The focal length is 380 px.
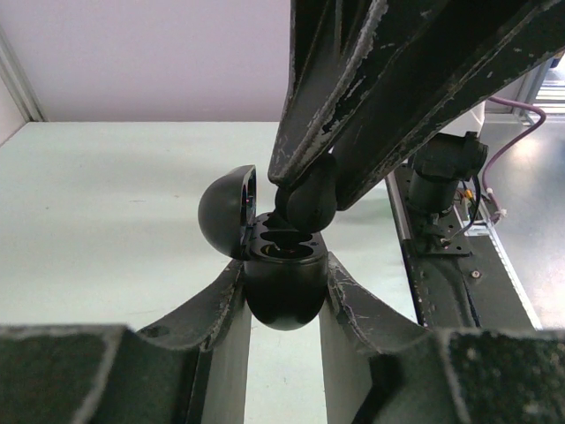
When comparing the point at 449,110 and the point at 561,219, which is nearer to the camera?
the point at 449,110

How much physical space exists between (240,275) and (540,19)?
9.2 centimetres

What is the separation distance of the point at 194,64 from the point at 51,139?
0.312m

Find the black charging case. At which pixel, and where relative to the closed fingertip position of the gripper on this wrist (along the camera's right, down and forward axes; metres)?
(285,300), offset (-0.002, 0.005, -0.047)

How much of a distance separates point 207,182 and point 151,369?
1.986ft

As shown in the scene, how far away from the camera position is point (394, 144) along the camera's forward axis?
94 millimetres

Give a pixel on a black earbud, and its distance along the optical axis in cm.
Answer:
(311, 196), 9.9 cm

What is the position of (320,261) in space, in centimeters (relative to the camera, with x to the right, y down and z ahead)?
(1.0, 1.4, 10.5)

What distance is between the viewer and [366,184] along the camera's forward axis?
0.104 metres

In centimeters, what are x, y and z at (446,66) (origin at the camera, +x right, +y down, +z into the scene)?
(3.5, -3.1, 8.1)

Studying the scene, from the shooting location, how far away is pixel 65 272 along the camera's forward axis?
493 mm

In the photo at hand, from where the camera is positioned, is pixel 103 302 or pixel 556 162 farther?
pixel 556 162

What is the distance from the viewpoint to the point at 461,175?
46.0 centimetres

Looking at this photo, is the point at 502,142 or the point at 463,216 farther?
the point at 502,142

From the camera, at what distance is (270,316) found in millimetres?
84

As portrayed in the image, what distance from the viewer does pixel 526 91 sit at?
28.32 inches

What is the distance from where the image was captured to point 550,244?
0.494 metres

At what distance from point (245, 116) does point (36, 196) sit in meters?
0.413

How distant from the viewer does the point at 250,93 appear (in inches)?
30.64
